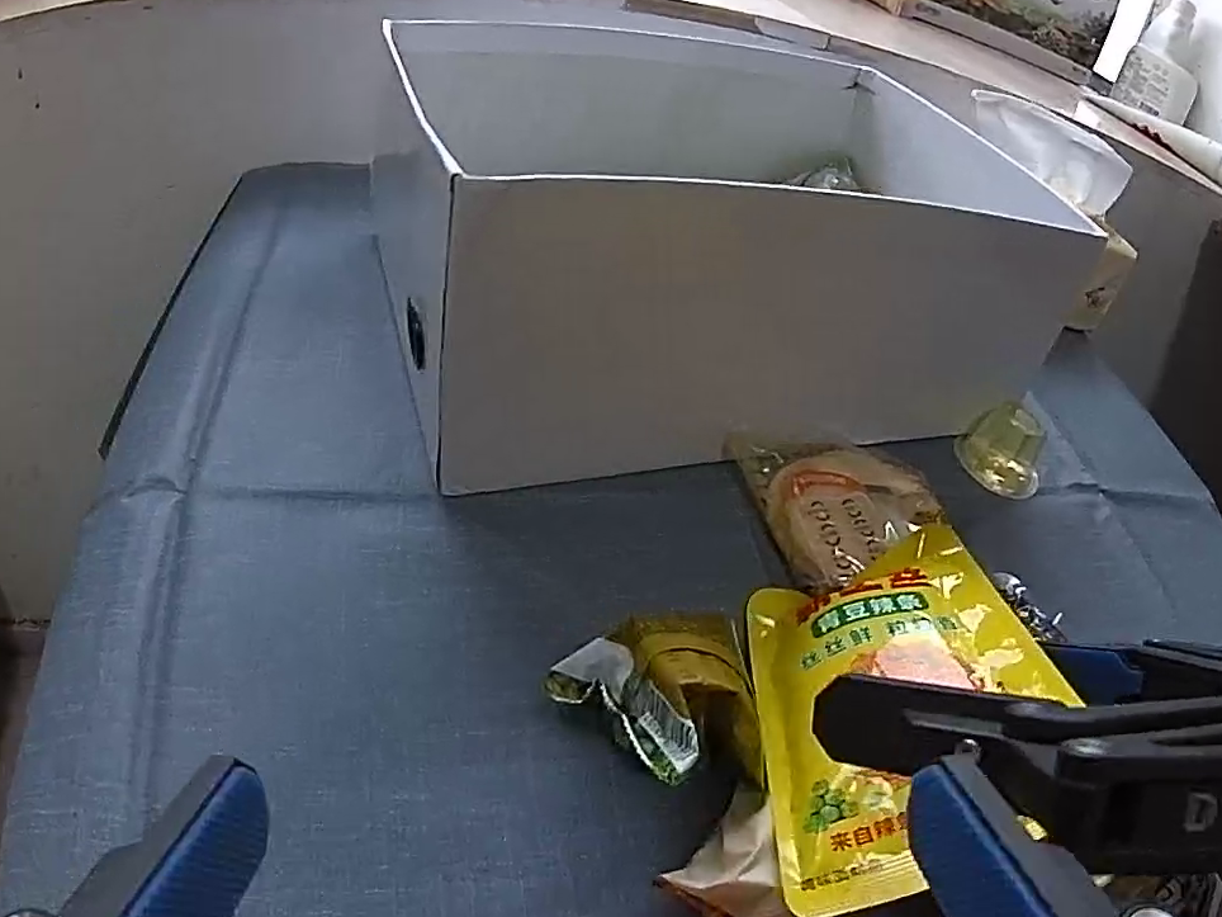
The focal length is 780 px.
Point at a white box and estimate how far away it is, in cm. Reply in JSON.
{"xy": [610, 297], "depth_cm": 22.4}
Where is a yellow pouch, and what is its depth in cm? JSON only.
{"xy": [927, 618], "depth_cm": 21.7}
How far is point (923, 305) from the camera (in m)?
0.27
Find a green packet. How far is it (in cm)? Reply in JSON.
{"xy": [667, 680], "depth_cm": 19.3}
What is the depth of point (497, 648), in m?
0.23
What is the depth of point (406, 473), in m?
0.27
